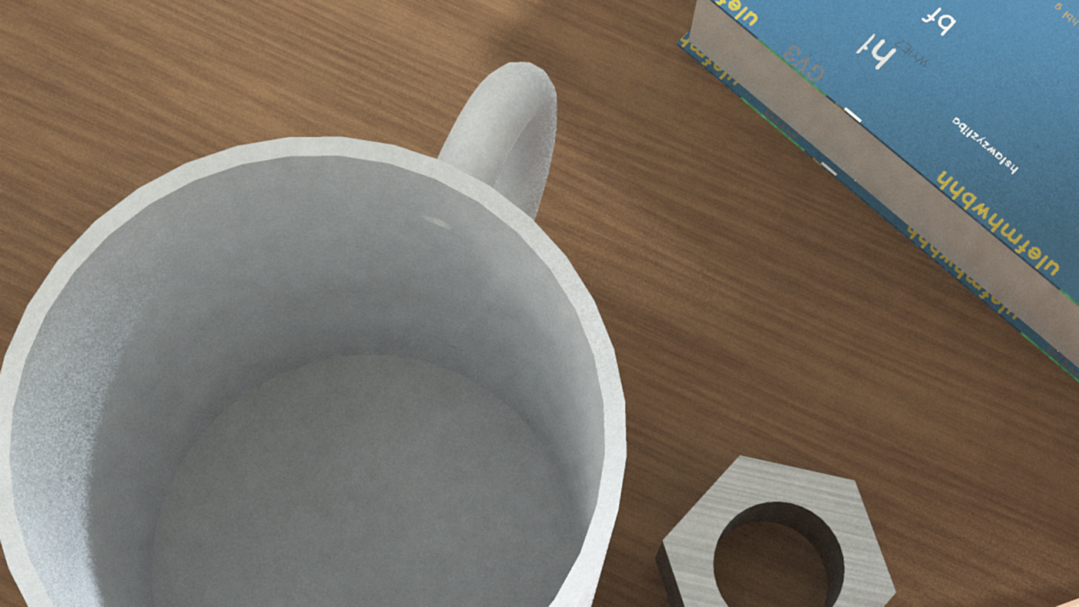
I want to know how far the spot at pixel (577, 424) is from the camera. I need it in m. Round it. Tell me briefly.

It's roughly 0.32 metres from the lens.

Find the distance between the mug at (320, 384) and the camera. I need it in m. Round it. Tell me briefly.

About 0.38 metres from the camera.

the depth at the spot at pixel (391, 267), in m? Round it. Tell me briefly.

Looks like 0.32 metres.

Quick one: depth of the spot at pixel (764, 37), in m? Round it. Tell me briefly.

It's 0.37 metres away.

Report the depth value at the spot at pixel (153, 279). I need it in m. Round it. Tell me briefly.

0.30 metres or so.

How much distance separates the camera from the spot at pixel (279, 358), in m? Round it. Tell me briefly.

0.37 metres from the camera.

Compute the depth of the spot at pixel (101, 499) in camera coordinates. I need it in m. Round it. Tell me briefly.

The camera is 0.32 metres from the spot at pixel (101, 499).

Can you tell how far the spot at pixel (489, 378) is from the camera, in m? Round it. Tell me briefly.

Roughly 0.37 metres.

